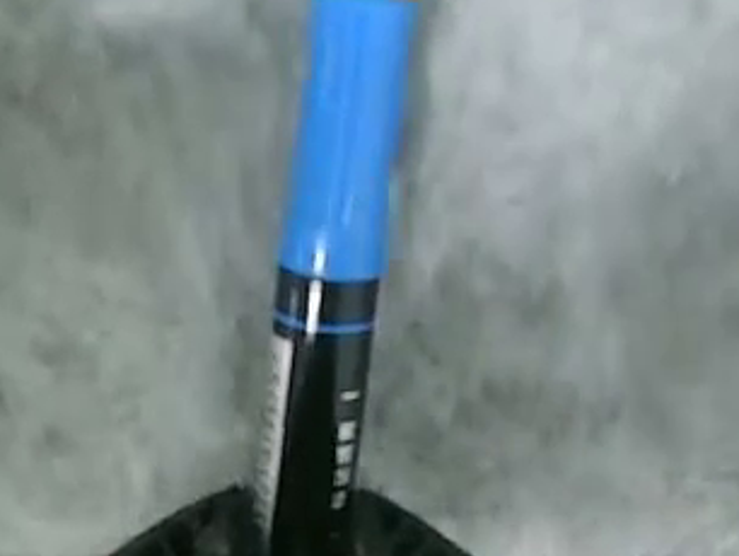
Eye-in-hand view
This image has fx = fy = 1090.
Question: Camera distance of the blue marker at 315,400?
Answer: approximately 11.1 centimetres

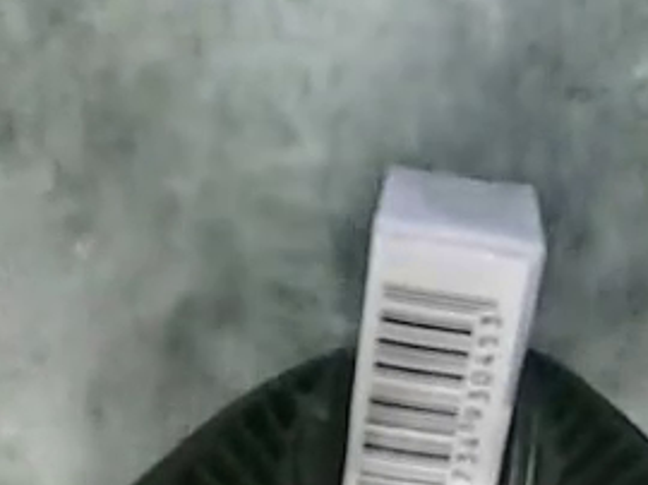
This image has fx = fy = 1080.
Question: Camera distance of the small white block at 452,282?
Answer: approximately 10.2 centimetres

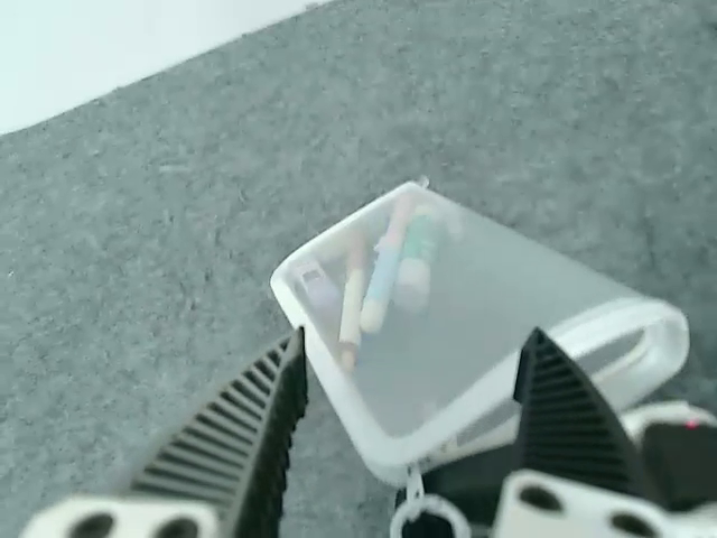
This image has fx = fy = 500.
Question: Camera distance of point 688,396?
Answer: approximately 27.7 centimetres

